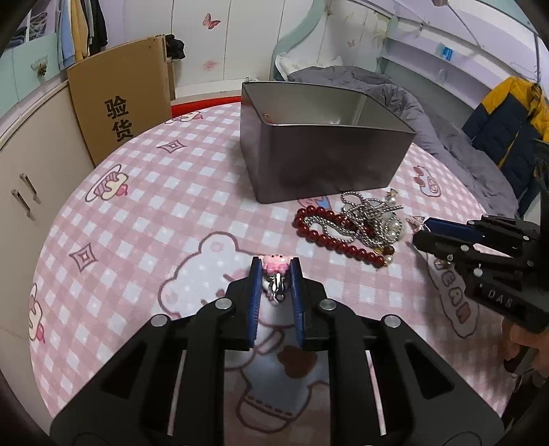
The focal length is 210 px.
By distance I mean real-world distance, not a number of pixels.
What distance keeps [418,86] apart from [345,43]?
0.76 metres

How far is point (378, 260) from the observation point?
13.5 centimetres

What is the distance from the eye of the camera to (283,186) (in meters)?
0.15

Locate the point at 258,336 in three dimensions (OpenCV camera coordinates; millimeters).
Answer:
(-10, 68, 101)

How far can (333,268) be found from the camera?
13.4 centimetres

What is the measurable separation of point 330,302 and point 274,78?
1688 millimetres

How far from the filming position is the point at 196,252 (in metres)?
0.13

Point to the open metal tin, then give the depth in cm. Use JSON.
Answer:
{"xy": [319, 157], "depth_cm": 14.1}

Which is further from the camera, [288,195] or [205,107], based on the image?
[205,107]

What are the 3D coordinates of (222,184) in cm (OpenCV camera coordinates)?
(-4.5, -2.2, 17.1)

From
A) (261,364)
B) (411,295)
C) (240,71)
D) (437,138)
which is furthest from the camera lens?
(240,71)

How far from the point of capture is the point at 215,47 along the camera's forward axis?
1.11 m

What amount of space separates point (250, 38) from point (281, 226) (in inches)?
63.70

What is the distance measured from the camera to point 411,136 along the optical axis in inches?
5.83

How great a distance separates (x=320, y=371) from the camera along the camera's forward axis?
0.09m

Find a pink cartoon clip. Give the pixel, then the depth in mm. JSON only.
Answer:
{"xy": [274, 265], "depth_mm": 124}

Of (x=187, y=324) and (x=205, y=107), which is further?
(x=205, y=107)

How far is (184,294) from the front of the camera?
0.361 ft

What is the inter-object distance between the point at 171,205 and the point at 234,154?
0.267 ft
